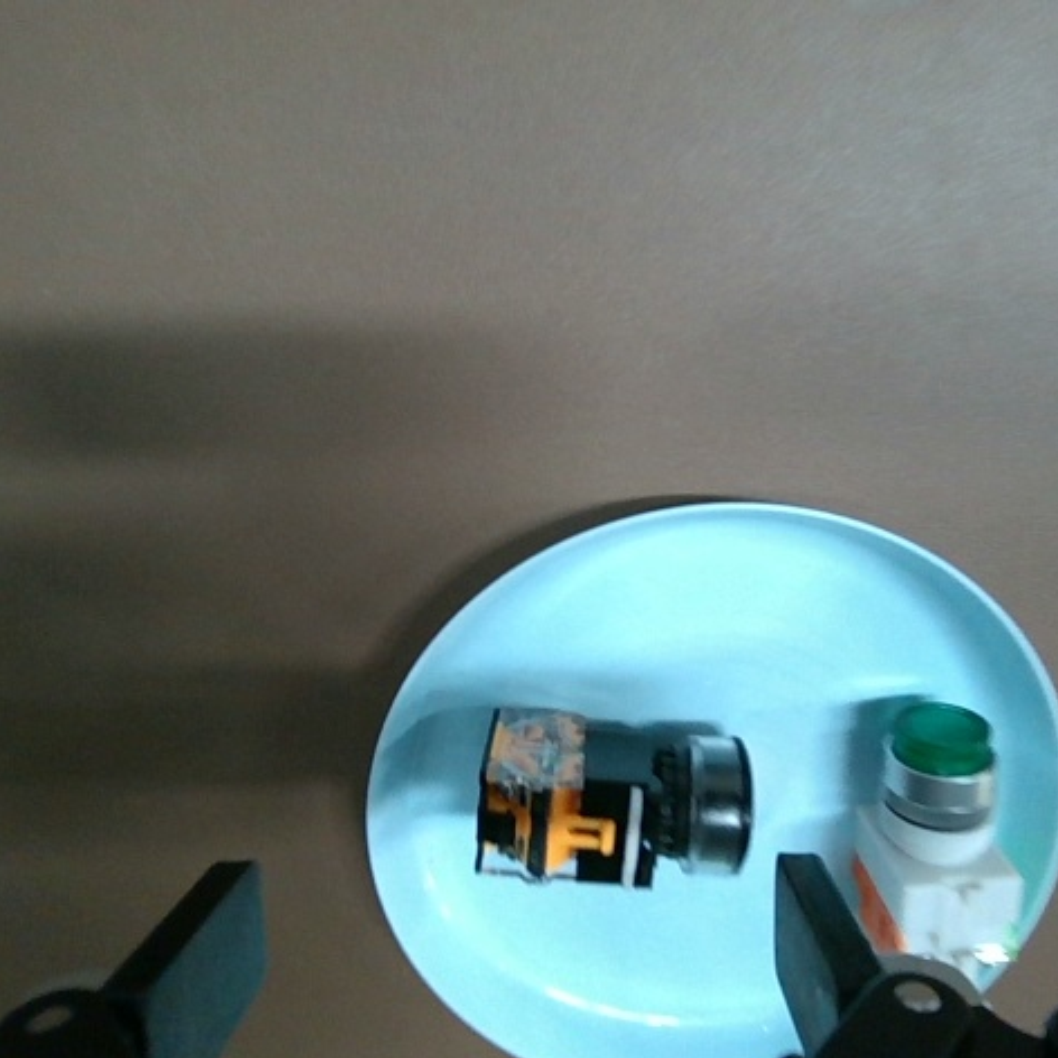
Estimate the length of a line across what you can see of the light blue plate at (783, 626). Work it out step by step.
Actual size ≈ 18.3 cm
Opposite edges: (399, 942), (1014, 626)
Size in pixels = √((1014 − 399)² + (942 − 626)²) = 691 px
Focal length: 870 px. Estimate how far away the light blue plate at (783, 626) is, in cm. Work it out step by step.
Distance from the camera = focal length × actual size / size in pixels = 870 × 18.3 / 691 = 23.0 cm
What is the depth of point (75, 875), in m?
0.253
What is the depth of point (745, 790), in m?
0.214
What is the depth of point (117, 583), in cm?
22.5
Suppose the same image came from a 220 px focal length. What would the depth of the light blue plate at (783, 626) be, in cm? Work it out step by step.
Distance from the camera = focal length × actual size / size in pixels = 220 × 18.3 / 691 = 5.8 cm
